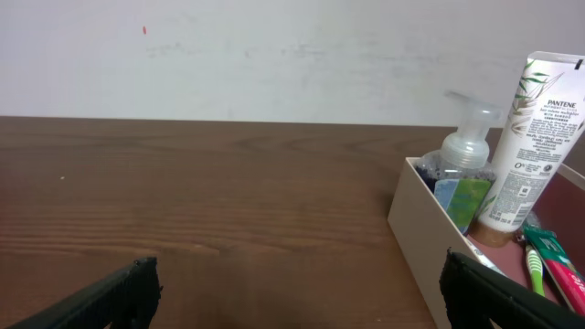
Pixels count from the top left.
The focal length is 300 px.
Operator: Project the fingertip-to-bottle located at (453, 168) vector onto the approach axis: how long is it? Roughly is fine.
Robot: Ignoring sideways offset, the bottle located at (453, 168) is ahead of the fingertips along the tool axis by 0.19 m.
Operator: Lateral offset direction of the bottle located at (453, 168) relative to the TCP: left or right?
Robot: Measured against the claw, the bottle located at (453, 168) lies right.
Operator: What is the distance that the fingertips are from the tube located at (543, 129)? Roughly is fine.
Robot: The gap between the jaw tips and the tube located at (543, 129) is about 0.30 m.
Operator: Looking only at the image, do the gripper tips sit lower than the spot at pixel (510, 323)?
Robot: No.
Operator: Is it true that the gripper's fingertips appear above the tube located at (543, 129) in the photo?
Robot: No.
